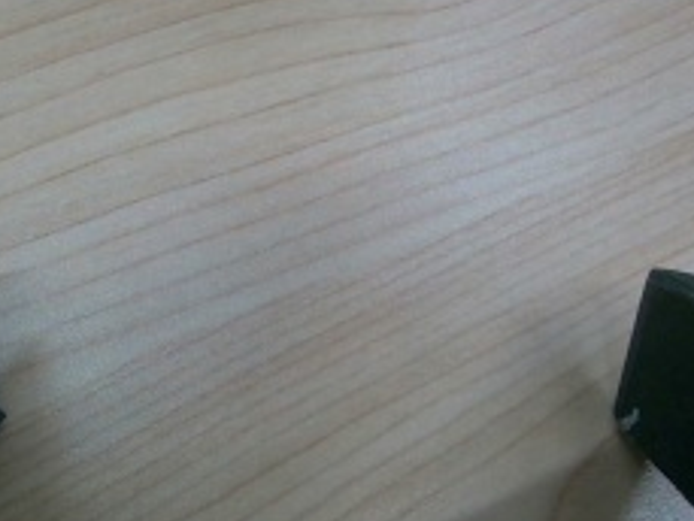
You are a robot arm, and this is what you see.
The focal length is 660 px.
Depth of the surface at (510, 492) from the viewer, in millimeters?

Maybe 98 millimeters.

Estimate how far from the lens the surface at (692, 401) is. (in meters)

Roughly 0.083 meters from the viewpoint.

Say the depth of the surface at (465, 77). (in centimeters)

Depth: 13.0 centimeters.

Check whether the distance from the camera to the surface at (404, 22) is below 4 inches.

nope

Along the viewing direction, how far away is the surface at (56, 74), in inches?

Depth: 4.6 inches.

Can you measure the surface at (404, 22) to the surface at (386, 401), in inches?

Roughly 3.0 inches.

